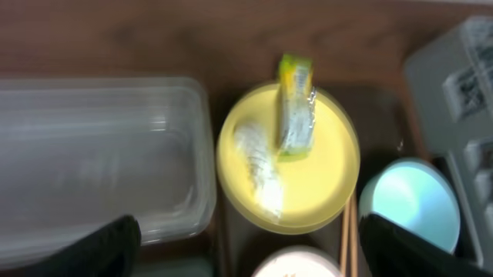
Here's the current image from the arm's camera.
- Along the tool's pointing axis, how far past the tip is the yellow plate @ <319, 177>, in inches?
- Roughly 8.2 in.
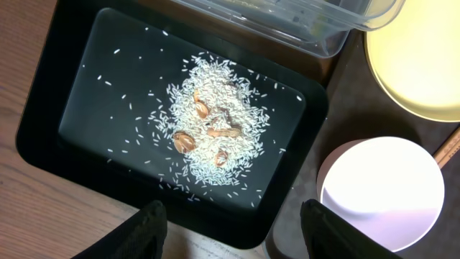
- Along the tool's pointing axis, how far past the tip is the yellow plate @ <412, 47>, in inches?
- Roughly 7.7 in.
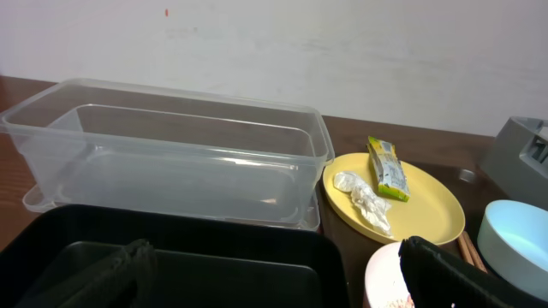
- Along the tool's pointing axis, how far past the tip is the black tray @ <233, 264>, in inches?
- Roughly 5.0 in.
